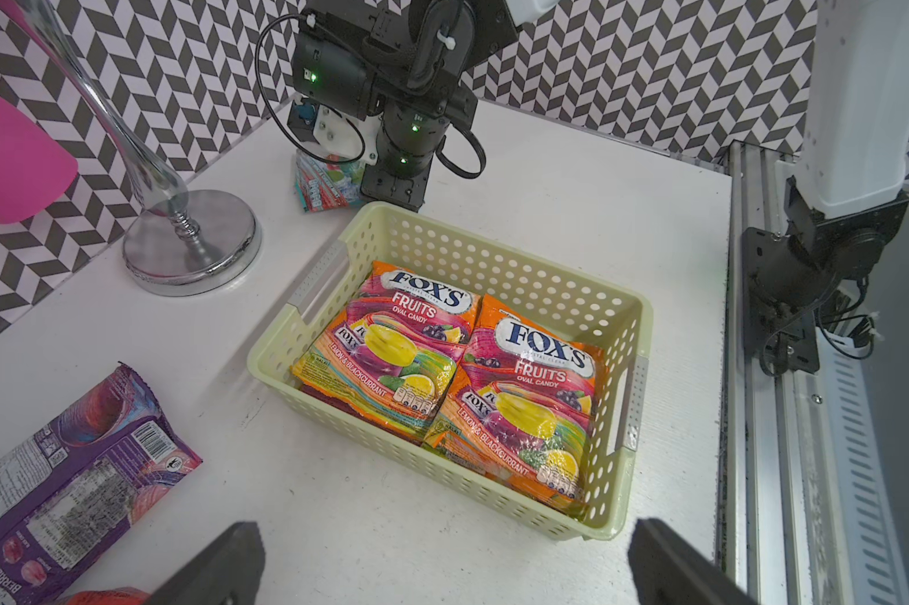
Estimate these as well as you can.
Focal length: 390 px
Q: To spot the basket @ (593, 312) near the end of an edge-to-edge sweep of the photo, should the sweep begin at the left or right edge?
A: left
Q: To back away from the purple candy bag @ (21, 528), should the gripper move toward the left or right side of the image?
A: right
